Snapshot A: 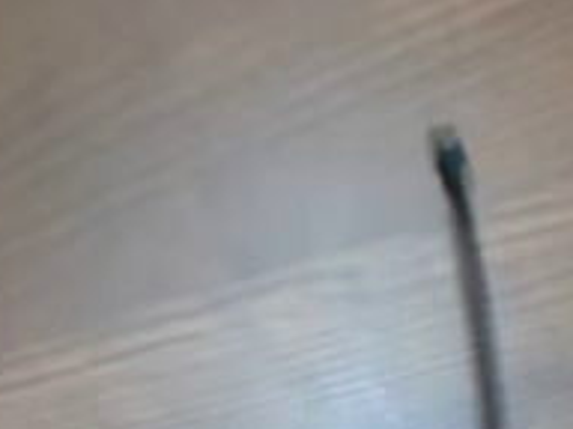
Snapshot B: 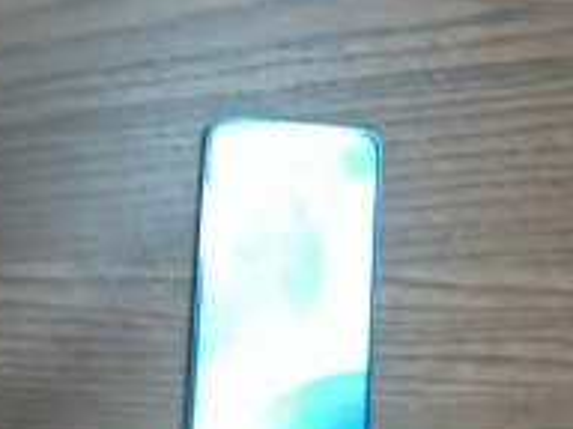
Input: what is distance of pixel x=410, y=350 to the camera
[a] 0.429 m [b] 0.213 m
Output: a
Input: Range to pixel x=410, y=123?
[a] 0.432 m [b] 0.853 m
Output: a
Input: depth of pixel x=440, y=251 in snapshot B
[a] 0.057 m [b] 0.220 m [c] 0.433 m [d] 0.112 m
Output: c
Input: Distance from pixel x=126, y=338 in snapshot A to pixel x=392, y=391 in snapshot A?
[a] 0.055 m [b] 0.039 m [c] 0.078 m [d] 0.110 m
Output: d
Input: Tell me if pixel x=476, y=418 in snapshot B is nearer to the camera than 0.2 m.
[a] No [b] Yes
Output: a
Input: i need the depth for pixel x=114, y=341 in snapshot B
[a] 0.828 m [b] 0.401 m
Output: b
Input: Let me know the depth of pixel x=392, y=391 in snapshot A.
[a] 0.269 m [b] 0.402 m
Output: b
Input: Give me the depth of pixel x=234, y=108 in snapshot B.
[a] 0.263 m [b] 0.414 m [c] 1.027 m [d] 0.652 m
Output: b
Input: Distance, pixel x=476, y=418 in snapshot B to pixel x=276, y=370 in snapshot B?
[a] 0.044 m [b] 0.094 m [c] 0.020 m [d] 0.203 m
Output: b
